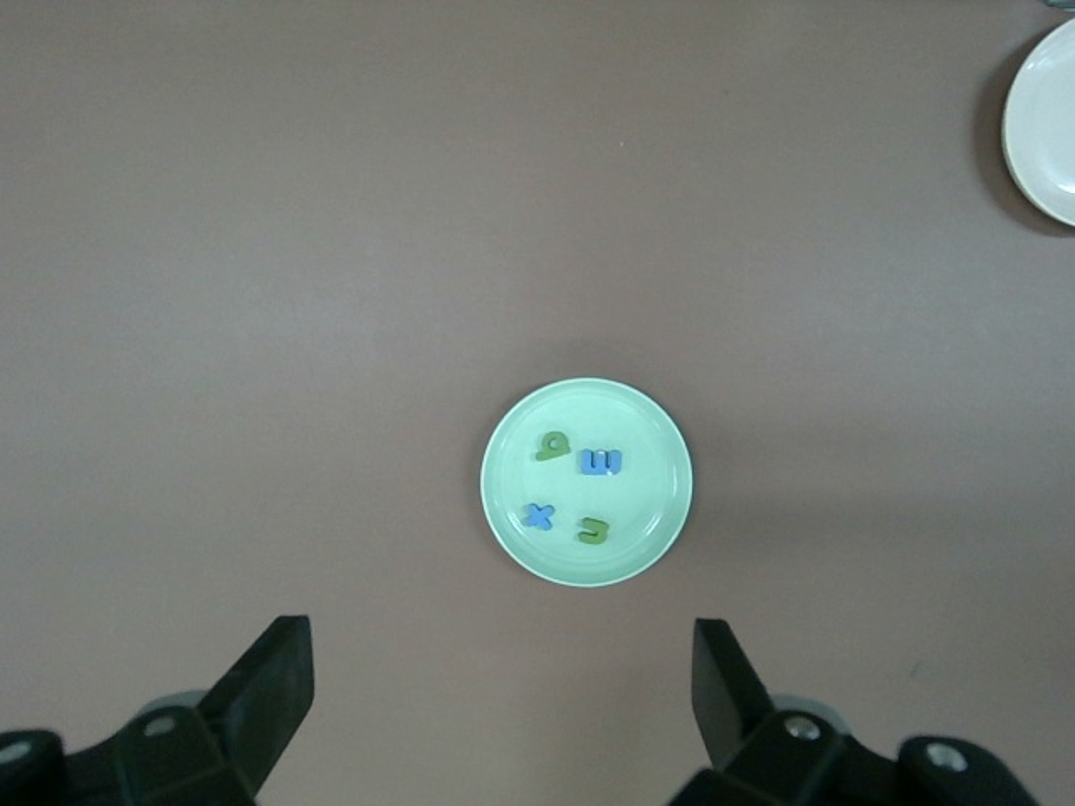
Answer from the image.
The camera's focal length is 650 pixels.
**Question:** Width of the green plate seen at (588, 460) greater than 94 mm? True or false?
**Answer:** true

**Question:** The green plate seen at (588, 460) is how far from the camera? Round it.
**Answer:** Close to 63 cm.

